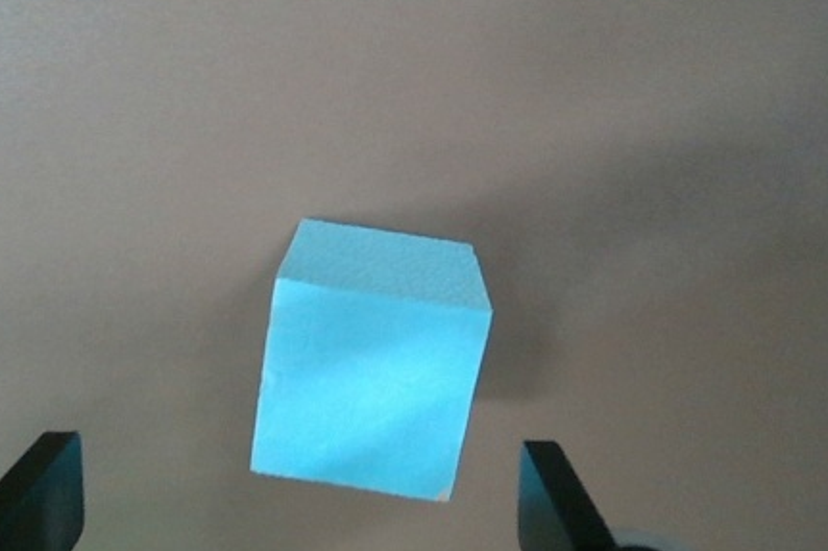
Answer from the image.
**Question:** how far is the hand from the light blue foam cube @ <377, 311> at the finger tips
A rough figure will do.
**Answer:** roughly 2 inches

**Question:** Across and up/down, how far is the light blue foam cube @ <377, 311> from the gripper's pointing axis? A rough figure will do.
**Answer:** right by 1 inch, then up by 1 inch

